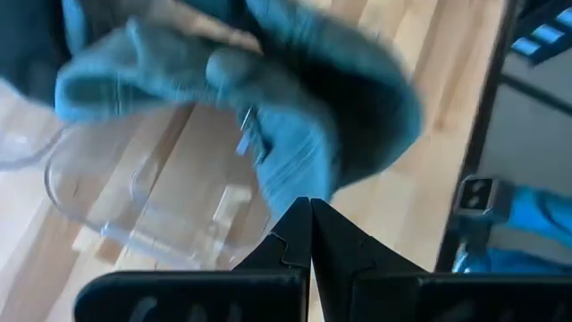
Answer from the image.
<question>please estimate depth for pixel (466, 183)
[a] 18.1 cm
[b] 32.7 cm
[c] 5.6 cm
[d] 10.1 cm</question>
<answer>b</answer>
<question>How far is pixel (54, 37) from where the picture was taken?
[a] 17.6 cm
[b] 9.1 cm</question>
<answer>a</answer>
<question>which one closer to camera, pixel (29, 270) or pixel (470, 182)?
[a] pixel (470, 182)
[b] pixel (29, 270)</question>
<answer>b</answer>
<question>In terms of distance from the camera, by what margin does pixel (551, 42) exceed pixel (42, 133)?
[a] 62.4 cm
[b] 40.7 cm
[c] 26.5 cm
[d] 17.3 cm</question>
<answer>c</answer>
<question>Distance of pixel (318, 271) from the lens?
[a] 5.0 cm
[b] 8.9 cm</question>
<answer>b</answer>
